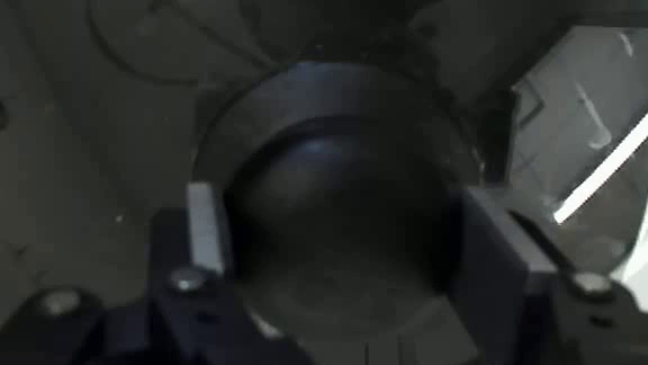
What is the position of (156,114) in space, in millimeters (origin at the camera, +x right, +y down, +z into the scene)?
(-45, -19, 221)

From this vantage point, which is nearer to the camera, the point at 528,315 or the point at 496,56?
the point at 528,315

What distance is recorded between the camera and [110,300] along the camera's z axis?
0.24 metres

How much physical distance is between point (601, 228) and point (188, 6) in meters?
0.12

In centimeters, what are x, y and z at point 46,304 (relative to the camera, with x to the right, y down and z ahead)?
(-3.9, 1.7, 11.2)

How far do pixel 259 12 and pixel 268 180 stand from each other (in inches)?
2.65

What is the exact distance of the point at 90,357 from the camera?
0.11m

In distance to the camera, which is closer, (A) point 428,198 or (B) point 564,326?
(B) point 564,326

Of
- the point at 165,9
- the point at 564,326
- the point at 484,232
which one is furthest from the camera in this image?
the point at 165,9

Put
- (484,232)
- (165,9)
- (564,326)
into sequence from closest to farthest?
(564,326) < (484,232) < (165,9)

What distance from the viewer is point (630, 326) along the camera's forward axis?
0.13 m

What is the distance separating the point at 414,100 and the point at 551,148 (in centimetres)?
6.5

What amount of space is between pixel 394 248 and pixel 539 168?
0.259 feet

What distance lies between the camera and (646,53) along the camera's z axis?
0.23m

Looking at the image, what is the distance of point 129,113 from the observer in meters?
0.22

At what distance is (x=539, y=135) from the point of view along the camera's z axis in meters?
0.23

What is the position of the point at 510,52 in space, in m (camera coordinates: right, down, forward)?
(0.047, -0.034, 0.223)

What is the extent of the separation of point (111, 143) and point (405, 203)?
96mm

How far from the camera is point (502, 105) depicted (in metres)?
0.23

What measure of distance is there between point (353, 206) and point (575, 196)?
3.61 inches

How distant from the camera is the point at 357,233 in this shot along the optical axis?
0.16 metres

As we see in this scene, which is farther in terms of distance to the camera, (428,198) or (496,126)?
(496,126)

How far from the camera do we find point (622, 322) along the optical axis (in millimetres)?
127
